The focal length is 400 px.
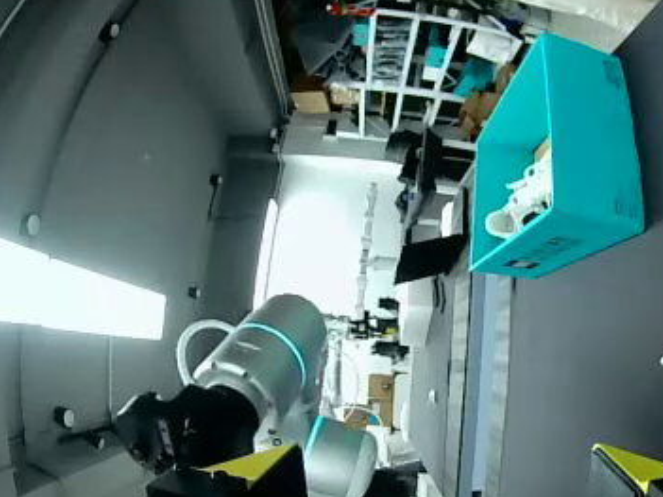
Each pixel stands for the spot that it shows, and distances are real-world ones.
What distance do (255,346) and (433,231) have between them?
163.54 inches

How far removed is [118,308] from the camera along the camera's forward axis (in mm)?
1966

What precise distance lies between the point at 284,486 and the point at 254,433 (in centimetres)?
25.9

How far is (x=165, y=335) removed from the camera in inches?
163.60

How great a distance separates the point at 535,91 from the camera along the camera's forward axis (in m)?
0.589

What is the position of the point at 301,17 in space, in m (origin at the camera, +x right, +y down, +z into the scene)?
(-0.412, -2.050, 3.151)

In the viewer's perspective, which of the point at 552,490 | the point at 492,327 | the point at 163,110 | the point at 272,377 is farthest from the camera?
the point at 163,110

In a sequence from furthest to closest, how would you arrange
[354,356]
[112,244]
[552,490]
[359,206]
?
1. [359,206]
2. [354,356]
3. [112,244]
4. [552,490]

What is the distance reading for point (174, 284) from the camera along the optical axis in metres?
4.355

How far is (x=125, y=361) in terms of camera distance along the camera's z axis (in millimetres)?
3394

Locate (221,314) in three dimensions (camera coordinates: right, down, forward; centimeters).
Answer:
(-141.6, 77.6, 487.4)

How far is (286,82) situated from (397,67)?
175.0 centimetres

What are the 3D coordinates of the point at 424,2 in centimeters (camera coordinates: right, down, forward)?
(58.9, -205.5, 278.7)

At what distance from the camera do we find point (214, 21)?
333.0 centimetres

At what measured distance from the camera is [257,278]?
15.944 ft

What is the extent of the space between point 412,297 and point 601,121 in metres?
1.758

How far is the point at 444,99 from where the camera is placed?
3973 mm

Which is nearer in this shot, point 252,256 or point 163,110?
point 163,110

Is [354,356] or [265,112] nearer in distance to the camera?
[354,356]

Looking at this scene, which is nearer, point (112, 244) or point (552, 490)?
point (552, 490)

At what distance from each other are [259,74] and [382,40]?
65.59 inches

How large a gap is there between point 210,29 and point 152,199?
1738 mm

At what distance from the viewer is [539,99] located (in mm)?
605
